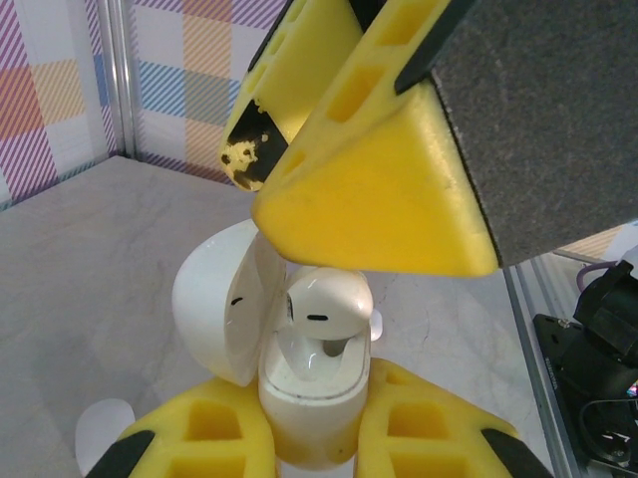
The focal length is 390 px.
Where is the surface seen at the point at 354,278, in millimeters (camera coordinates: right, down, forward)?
(7, 7, 70)

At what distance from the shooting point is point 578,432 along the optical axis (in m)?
0.37

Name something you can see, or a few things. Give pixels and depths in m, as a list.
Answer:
- white charging case (310, 399): 0.063 m

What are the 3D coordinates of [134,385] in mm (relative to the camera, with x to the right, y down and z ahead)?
(-162, 131, 350)

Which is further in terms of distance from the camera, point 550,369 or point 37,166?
point 37,166

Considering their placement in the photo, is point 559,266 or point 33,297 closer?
point 33,297

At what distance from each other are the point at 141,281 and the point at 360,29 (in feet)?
1.41

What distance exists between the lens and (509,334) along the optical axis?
485mm

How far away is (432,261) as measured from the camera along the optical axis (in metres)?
0.06

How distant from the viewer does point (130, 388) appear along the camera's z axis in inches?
13.66

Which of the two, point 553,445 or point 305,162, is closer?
point 305,162

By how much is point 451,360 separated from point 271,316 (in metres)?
0.41

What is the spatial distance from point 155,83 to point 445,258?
30.97 inches

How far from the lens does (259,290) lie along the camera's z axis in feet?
0.25

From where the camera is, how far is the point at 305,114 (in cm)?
11.2

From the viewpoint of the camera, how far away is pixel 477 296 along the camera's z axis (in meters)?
0.54

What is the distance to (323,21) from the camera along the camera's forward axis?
105mm

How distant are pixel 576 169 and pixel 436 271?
2.5 cm
